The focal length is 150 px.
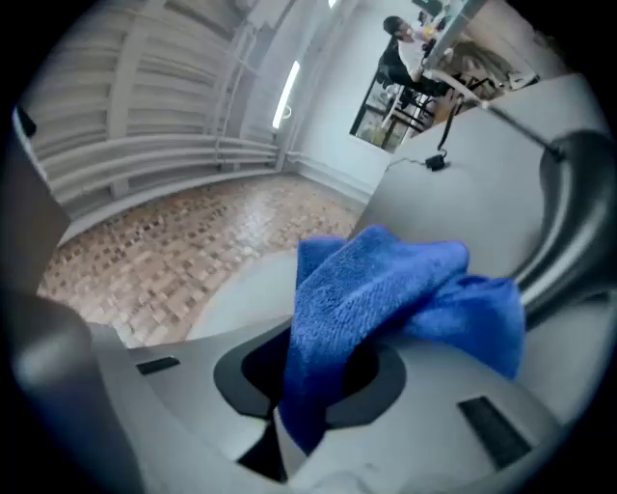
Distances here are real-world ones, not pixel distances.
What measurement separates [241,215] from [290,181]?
1838 millimetres

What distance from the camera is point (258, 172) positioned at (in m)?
2.536

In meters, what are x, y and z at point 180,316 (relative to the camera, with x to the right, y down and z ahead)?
(-0.518, 0.291, 0.439)

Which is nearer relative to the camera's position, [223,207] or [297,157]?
[223,207]

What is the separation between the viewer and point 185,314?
0.458m

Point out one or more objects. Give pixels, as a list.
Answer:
- single blue cloth (396,290)

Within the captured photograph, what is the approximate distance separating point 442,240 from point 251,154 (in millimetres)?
2815

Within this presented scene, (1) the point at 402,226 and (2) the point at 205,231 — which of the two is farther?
(2) the point at 205,231

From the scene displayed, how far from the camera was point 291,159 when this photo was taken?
10.601ft

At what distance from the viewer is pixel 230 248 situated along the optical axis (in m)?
0.841

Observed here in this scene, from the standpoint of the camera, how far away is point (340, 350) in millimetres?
64

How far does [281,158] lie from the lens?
300.7 centimetres

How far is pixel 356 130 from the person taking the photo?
2899mm

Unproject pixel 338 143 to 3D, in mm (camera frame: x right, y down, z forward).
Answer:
(732, -2478, 3086)

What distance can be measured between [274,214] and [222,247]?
0.674 m

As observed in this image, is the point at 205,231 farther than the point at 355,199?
No

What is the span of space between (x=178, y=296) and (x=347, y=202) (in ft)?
10.218

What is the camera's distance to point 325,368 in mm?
64
